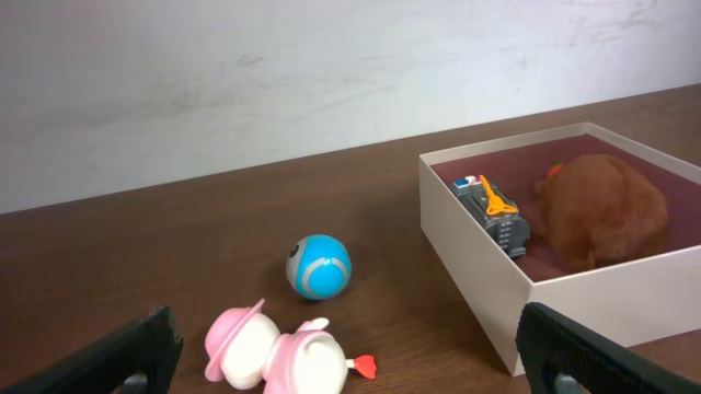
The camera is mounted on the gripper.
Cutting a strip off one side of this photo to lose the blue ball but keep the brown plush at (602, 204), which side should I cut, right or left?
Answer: Left
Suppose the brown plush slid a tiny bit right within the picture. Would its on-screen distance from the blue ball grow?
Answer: Yes
